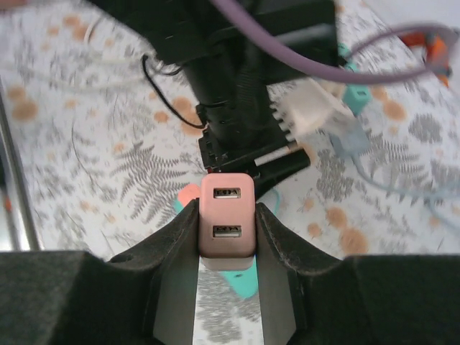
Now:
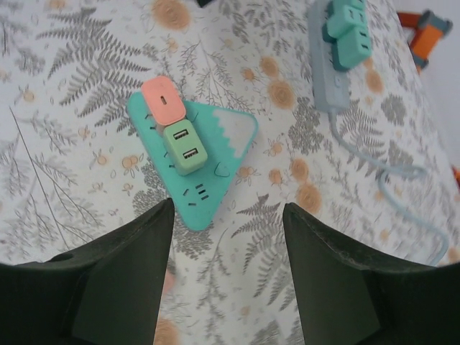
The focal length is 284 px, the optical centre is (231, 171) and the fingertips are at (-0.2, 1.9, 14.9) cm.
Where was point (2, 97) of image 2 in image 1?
[95, 224]
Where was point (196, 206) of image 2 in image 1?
[243, 276]
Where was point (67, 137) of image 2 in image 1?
[139, 241]
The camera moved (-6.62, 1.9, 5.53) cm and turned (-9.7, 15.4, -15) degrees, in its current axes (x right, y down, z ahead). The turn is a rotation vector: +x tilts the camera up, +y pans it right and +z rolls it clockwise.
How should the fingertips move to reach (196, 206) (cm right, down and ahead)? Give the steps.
Same point in image 1: (243, 276)
Lens distortion: small
With the camera's turn undone = (243, 276) rotated by (9.7, -15.4, 15) degrees = (146, 217)
Parallax in x = 146 − 196 = -50 px
Pixels from centre = 146 − 231 = -85 px
Depth = (focal length × move right − pixels from centre × move ahead) / parallax = (284 × (-6.62) − (-85) × 5.53) / (-50) = (-1880.08 − (-470.05)) / (-50) = -1410.03 / (-50) = 28.2 cm
Right of the camera = (x − centre x) × depth / focal length = (196 − 231) × 28.2 / 284 = -3.5 cm
Down from the camera = (y − centre y) × depth / focal length = (206 − 171) × 28.2 / 284 = 3.5 cm
From the fingertips = (right, down, depth) − fingertips = (-3.5, 3.5, 28.2) − (-0.2, 1.9, 14.9) = (-3.3, 1.6, 13.3) cm
Between the fingers? no
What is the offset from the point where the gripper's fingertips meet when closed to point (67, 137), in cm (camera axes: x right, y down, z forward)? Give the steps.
Same point in image 1: (139, 241)
Lens distortion: small
With the camera's turn undone = (139, 241) rotated by (9.7, -15.4, 15) degrees = (37, 158)
Parallax in x = 37 − 67 = -30 px
Pixels from centre = 37 − 231 = -194 px
Depth = (focal length × move right − pixels from centre × move ahead) / parallax = (284 × (-6.62) − (-194) × 5.53) / (-30) = (-1880.08 − (-1072.82)) / (-30) = -807.26 / (-30) = 26.9 cm
Right of the camera = (x − centre x) × depth / focal length = (67 − 231) × 26.9 / 284 = -15.5 cm
Down from the camera = (y − centre y) × depth / focal length = (137 − 171) × 26.9 / 284 = -3.2 cm
From the fingertips = (right, down, depth) − fingertips = (-15.5, -3.2, 26.9) − (-0.2, 1.9, 14.9) = (-15.3, -5.1, 12.0) cm
Between the fingers? no
